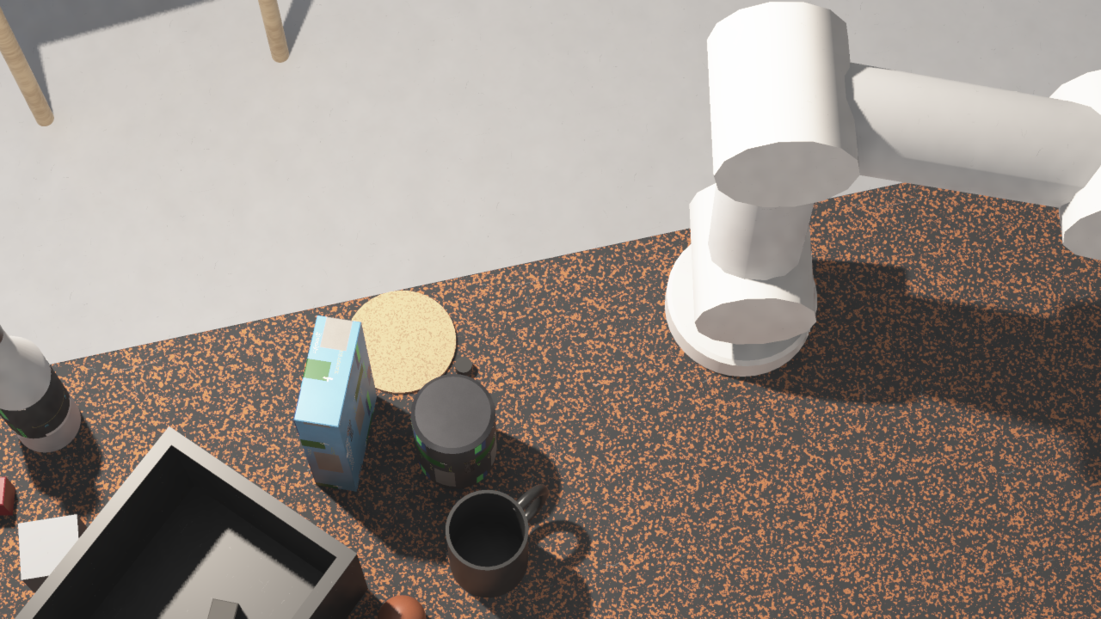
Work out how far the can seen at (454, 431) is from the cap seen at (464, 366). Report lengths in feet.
0.5
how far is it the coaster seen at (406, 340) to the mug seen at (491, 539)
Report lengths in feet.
0.7
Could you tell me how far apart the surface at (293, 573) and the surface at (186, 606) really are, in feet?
0.3
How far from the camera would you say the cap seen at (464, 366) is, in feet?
5.5
